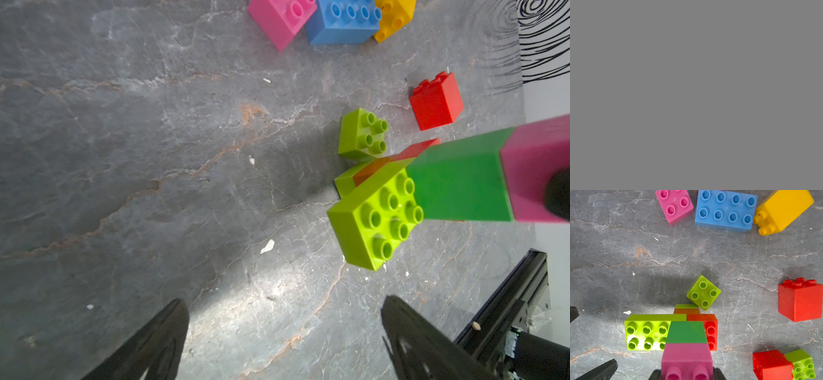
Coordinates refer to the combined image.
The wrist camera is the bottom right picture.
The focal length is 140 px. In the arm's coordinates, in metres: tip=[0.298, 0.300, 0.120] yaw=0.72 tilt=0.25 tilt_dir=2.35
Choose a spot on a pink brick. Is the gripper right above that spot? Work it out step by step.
Pink brick: at (687, 357)
Where the gripper would land: (687, 375)
Gap right in the image ≈ 0.000 m
Gap up in the image ≈ 0.013 m
Image right, in the arm's axes = (cos(yaw), sin(yaw)) = (cos(0.72), sin(0.72)) = (0.752, 0.659)
Image up, in the arm's axes = (-sin(yaw), cos(yaw)) = (-0.659, 0.752)
Move = gap right * image right + gap up * image up = 0.000 * (0.752, 0.659) + 0.013 * (-0.659, 0.752) = (-0.009, 0.010) m
Target = tip + move = (0.298, 0.300) + (-0.009, 0.010) = (0.289, 0.310) m
Distance to move = sqrt((-0.009)^2 + 0.010^2) = 0.013 m
Lined up (within 0.02 m)? 0.013 < 0.02, so yes
